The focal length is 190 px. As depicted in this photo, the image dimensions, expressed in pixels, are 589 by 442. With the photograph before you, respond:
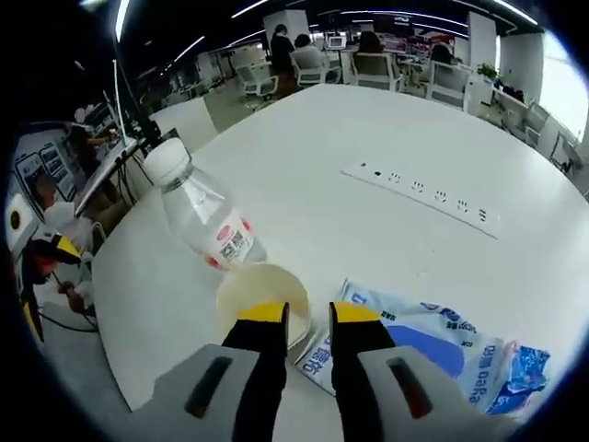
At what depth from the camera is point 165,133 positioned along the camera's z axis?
132.8 cm

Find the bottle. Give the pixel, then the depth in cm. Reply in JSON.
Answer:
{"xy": [203, 219], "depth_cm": 12.4}

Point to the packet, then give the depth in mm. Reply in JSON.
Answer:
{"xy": [442, 343], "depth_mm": 123}

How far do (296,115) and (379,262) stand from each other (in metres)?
0.491

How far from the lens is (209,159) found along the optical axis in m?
0.445

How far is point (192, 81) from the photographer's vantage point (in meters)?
3.423

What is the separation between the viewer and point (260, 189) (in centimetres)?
32.6

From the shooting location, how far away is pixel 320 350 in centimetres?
14.3

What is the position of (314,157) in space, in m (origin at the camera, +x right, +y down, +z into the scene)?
(0.018, -0.108, 0.362)

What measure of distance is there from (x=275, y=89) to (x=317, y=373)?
325.5 cm

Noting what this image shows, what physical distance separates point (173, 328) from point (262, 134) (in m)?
0.472

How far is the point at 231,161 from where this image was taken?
41.2 centimetres

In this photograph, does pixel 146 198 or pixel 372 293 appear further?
pixel 146 198

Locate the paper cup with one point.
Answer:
(260, 287)

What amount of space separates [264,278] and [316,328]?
0.303 feet

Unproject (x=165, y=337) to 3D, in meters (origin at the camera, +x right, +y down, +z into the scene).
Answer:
(-0.189, 0.167, 0.170)

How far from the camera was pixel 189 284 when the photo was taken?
8.78 inches

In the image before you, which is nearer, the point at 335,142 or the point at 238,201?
the point at 238,201

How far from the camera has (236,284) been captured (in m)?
0.129

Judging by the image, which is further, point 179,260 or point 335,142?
point 335,142

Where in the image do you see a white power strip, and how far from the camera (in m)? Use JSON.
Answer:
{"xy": [423, 193], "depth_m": 0.263}
